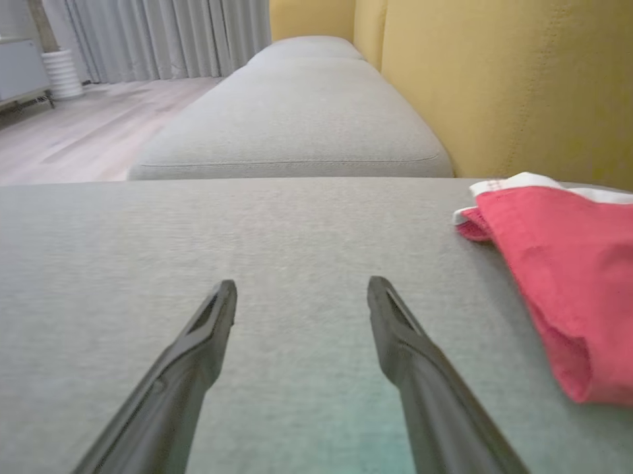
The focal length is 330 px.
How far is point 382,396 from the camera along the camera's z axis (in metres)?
0.147

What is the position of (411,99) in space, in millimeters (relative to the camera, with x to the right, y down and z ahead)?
(244, -353, 883)

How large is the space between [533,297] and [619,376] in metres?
0.046

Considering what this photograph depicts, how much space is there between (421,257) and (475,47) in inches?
18.67

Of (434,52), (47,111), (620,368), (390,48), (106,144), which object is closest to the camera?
(620,368)

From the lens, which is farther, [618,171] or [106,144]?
[106,144]

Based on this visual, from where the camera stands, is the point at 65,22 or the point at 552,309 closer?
the point at 552,309

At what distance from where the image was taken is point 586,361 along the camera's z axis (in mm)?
141

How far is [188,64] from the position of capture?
334.3 cm

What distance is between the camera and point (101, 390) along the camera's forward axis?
0.145 metres

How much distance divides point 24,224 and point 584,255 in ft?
1.362

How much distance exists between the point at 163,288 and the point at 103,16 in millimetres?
4100

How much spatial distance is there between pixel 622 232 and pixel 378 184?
215mm

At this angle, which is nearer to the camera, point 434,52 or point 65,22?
point 434,52

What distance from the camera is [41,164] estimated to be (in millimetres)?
1504

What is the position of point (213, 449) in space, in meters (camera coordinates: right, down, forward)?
(-0.043, 0.089, 0.126)

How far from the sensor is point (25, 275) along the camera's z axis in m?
0.213

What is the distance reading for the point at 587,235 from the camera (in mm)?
181

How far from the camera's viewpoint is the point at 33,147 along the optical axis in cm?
171.1

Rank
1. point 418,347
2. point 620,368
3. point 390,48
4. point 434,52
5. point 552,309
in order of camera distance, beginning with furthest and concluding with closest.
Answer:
point 390,48
point 434,52
point 552,309
point 620,368
point 418,347

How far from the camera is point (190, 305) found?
7.42 inches

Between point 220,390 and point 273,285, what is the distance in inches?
2.92

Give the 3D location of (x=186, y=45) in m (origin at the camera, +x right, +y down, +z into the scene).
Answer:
(-1.275, -1.888, 3.252)
